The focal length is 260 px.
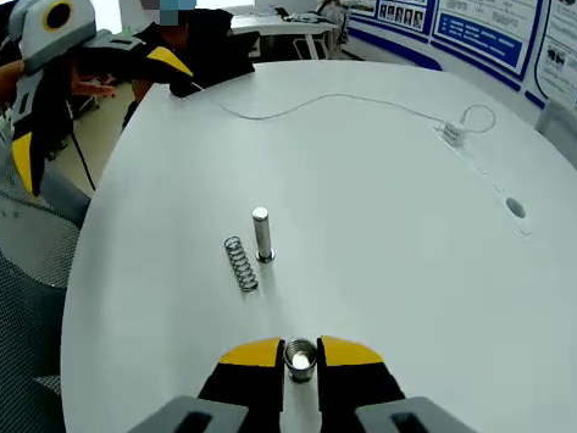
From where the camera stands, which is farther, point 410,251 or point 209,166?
point 209,166

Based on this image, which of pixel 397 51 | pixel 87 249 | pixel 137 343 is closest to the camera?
pixel 137 343

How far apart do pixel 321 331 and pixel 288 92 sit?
0.473 meters

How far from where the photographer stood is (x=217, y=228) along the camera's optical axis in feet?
0.835

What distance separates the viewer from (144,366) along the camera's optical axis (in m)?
0.158

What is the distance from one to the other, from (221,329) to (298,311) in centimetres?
6.4

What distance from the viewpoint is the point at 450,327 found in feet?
0.583

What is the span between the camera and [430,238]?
0.800ft

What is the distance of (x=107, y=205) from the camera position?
280mm

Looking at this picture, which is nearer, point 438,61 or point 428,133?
point 428,133

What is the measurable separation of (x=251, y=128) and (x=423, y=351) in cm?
37.5

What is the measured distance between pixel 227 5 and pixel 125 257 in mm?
4573

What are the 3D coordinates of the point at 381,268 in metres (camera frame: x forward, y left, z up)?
(0.222, -0.085, -0.048)

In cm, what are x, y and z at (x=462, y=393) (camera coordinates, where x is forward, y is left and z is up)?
(13.5, -14.0, -14.5)

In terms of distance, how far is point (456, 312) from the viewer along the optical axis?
0.186m

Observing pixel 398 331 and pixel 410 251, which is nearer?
pixel 398 331

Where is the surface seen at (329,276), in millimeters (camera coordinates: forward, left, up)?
(218, -36, -52)

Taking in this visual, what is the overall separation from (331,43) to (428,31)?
1145mm

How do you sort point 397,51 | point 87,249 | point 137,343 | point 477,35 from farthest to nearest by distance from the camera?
point 397,51 > point 477,35 > point 87,249 > point 137,343

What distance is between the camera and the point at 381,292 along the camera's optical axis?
0.206 metres

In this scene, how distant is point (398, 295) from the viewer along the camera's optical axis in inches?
7.98

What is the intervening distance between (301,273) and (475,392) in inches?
7.59

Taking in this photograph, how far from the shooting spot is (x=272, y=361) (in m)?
0.081
